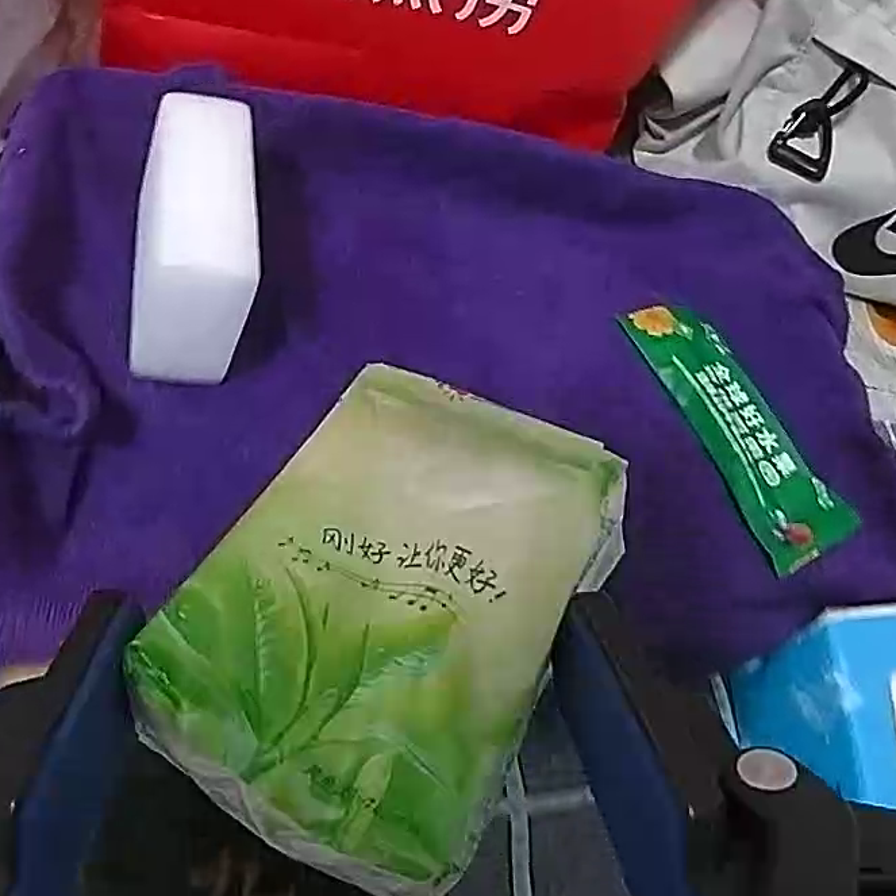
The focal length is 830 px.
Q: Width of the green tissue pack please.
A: Close to 5.0 cm.
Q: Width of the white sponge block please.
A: Close to 3.4 cm.
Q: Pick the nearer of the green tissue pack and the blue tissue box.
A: The green tissue pack, by the look of it.
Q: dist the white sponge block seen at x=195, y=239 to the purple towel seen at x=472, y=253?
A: Just about 14.4 cm.
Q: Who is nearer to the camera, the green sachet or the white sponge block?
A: The white sponge block is the nearer one.
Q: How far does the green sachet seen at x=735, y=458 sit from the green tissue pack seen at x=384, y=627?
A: Roughly 24.3 cm.
